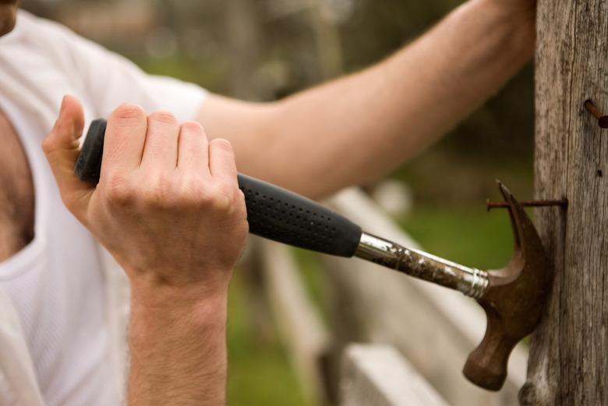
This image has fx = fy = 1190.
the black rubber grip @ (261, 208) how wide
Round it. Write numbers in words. three centimetres
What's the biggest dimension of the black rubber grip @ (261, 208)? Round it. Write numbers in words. eighteen centimetres
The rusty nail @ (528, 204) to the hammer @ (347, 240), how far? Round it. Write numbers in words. eleven centimetres
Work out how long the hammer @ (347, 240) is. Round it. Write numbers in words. thirty-one centimetres
